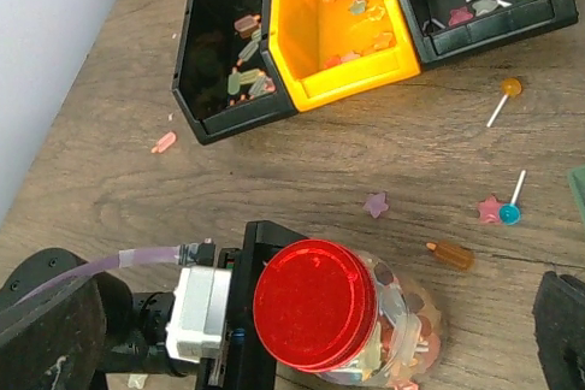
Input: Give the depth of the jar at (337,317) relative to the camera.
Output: 22.6 cm
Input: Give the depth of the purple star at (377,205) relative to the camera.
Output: 38.9 cm
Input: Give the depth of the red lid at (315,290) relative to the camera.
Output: 23.7 cm
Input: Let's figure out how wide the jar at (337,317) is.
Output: 7.7 cm
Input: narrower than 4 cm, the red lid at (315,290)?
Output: No
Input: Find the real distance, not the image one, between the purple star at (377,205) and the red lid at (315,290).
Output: 16.3 cm
